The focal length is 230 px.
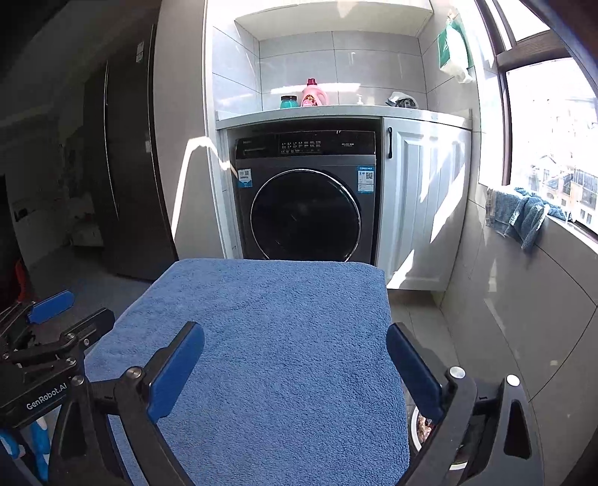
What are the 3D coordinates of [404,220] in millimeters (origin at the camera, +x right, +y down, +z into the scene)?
(468, -171, 897)

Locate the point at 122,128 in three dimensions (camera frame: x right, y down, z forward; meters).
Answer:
(-1.031, -0.790, 0.908)

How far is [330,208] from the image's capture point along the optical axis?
35.41 inches

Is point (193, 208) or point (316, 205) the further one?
point (193, 208)

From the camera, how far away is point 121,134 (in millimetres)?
929

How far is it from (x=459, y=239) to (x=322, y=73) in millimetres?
1289

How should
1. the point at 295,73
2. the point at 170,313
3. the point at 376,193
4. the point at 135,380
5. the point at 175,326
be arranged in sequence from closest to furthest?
the point at 135,380 < the point at 175,326 < the point at 170,313 < the point at 376,193 < the point at 295,73

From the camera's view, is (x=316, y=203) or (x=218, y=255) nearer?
(x=316, y=203)

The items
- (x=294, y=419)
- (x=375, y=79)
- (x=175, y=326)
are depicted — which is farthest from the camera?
(x=375, y=79)

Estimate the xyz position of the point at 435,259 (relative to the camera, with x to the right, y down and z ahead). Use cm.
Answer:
(65.9, -0.5, 94.0)

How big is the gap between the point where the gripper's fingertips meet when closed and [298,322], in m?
0.296

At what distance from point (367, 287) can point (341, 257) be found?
50.1 cm

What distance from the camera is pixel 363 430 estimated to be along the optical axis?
0.221 meters

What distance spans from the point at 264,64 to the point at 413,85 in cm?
101.9

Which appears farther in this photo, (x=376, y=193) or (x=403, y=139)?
(x=376, y=193)

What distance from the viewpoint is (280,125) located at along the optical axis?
0.837 metres

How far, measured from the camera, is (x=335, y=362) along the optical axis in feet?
1.067

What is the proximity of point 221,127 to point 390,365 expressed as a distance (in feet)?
3.474

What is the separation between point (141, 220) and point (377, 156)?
134.2 cm

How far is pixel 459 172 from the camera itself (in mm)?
732

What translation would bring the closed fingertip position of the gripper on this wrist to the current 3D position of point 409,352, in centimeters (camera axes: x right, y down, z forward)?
(4.8, 0.3, -4.4)

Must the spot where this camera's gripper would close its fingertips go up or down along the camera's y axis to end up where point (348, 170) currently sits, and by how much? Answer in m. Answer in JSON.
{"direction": "up", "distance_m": 0.385}

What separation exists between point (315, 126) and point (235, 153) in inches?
14.36

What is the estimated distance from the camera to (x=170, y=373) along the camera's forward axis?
0.245ft

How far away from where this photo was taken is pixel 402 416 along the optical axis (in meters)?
0.228

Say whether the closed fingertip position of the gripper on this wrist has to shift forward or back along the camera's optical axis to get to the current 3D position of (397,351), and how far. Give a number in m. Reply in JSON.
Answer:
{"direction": "back", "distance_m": 0.033}

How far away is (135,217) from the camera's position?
3.870ft
